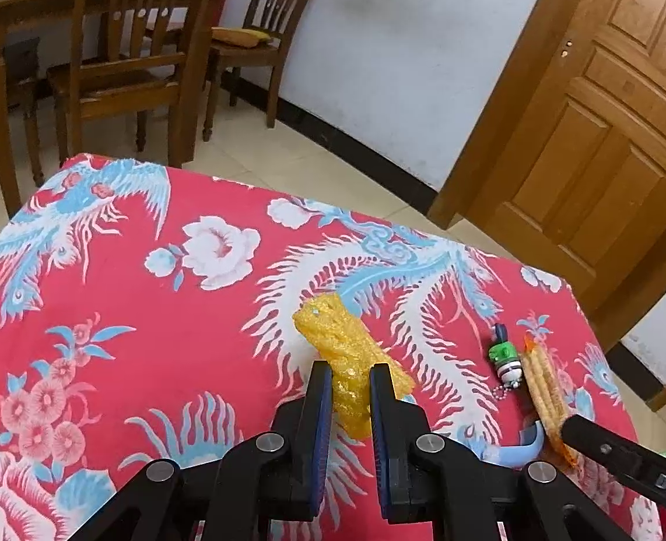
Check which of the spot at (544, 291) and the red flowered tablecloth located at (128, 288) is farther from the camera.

the spot at (544, 291)

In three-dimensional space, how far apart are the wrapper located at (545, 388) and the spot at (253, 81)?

approx. 2020 millimeters

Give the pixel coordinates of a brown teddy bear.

not in view

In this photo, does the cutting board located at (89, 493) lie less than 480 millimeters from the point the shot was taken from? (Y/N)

no cutting board in view

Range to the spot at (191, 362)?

approx. 183 millimeters

